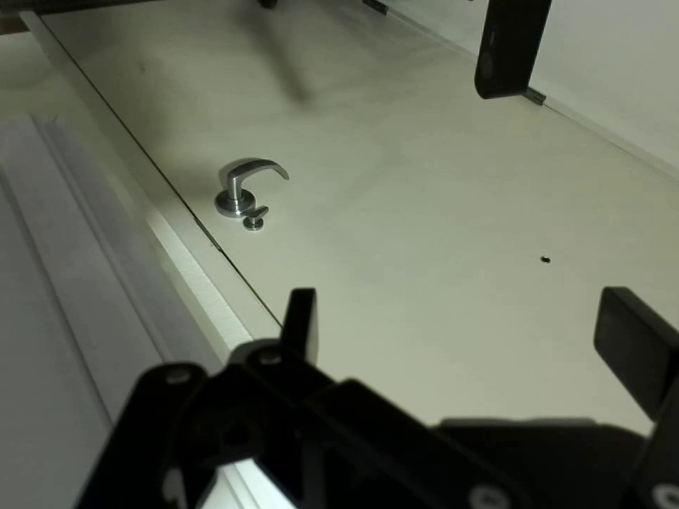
1. Where along the depth axis is point (300, 283), counting from the camera? Don't use digits.
eighty-three centimetres
2. Calculate the distance from point (568, 390) to point (287, 130). Don't use digits.
seventy-seven centimetres
3. Point (617, 27) is how far from the camera? Don't use digits.
one hundred fifteen centimetres
4. Point (568, 390) and point (569, 159): which of them is farther from the lens?
point (569, 159)
5. From point (617, 27), how far is point (300, 283)? Don't use digits.
ninety-four centimetres
6. How far away from the viewer does point (562, 95) sit? Don't use digits.
one hundred thirty-two centimetres
7. Nearer to camera: point (287, 130), or point (523, 218)?
point (523, 218)
8. Please give distance of point (569, 159) from point (523, 218). Don't use digits.
twenty-eight centimetres
